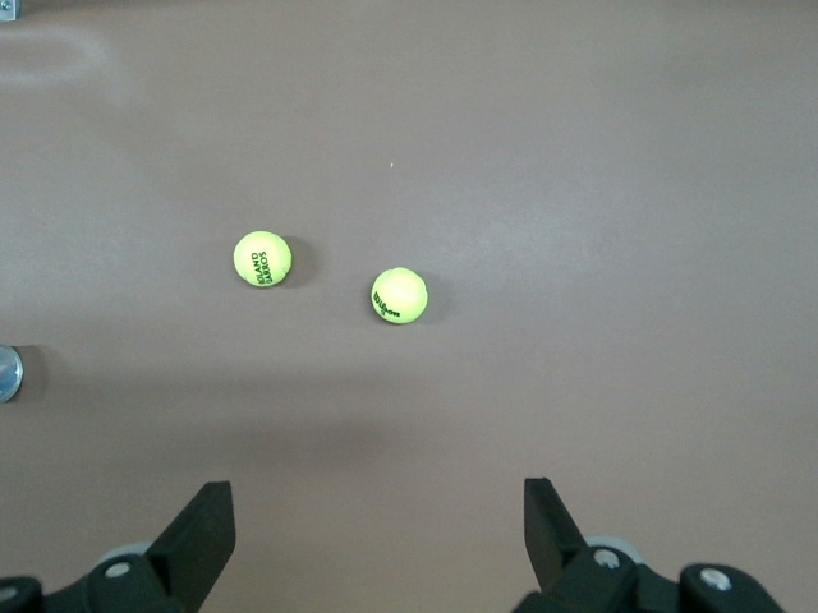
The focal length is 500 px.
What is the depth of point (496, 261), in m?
0.64
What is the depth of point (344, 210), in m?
0.64
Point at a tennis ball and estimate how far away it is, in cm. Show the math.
Pixel: (262, 258)
Edges: (234, 259), (290, 259)
Apparent size = 290 - 234 = 56 px
Actual size ≈ 6.5 cm
Distance from the camera = focal length · actual size / apparent size = 500 · 6.5 / 56 = 58.0 cm
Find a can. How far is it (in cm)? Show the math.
Pixel: (9, 358)
Edges: (11, 348), (11, 397)
Apparent size = 397 - 348 = 49 px
Actual size ≈ 6.5 cm
Distance from the camera = focal length · actual size / apparent size = 500 · 6.5 / 49 = 66.3 cm
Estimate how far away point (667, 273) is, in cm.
63.1
